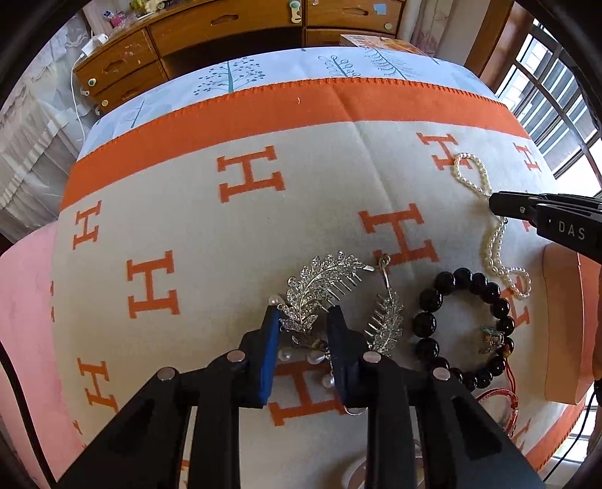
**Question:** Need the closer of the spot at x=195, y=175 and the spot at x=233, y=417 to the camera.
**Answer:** The spot at x=233, y=417 is closer.

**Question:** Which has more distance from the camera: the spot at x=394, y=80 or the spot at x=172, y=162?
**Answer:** I'd go with the spot at x=394, y=80.

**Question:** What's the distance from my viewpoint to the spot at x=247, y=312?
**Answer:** The camera is 128 millimeters from the spot at x=247, y=312.

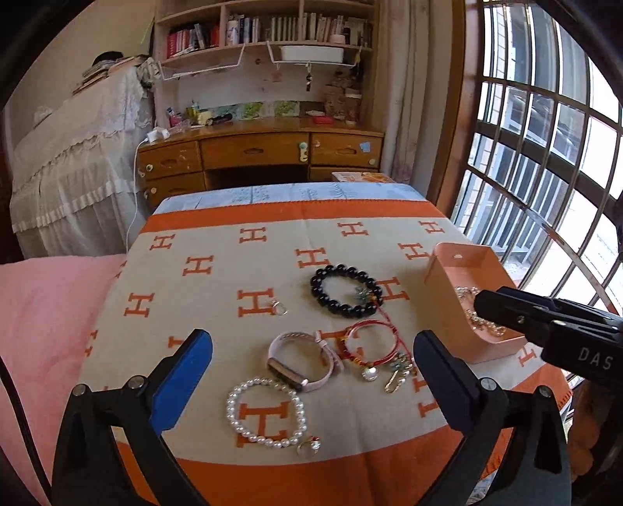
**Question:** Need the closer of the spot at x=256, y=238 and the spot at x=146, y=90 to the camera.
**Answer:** The spot at x=256, y=238 is closer.

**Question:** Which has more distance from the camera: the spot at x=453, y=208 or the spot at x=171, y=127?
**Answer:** I'd go with the spot at x=171, y=127.

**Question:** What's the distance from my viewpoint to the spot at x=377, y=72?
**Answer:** The camera is 862 millimeters from the spot at x=377, y=72.

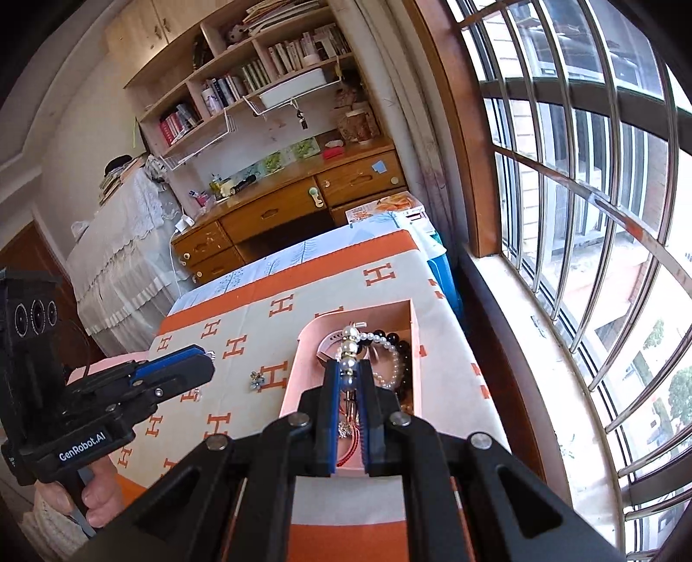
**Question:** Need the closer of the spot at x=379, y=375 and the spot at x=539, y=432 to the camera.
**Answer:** The spot at x=379, y=375 is closer.

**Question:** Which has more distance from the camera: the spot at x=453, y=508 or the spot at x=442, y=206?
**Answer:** I'd go with the spot at x=442, y=206.

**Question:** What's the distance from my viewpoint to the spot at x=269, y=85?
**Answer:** The camera is 889 millimeters from the spot at x=269, y=85.

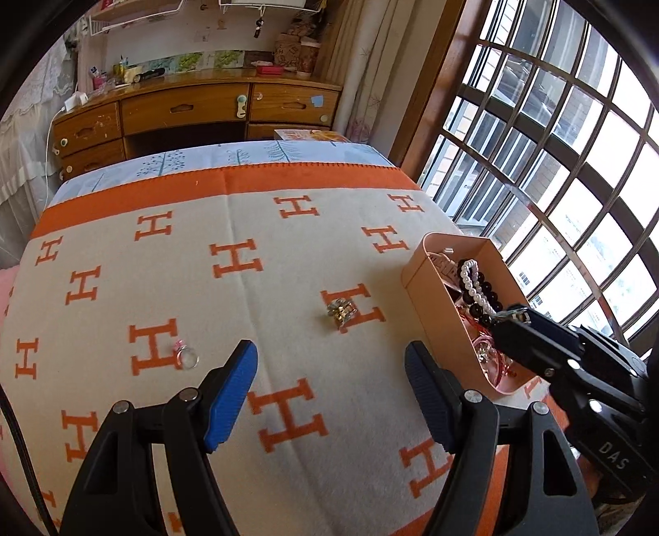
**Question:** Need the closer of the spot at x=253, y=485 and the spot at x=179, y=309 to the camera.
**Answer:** The spot at x=253, y=485 is closer.

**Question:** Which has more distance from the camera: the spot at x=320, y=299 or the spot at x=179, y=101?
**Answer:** I'd go with the spot at x=179, y=101.

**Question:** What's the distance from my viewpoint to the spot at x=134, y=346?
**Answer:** The camera is 153 millimeters from the spot at x=134, y=346.

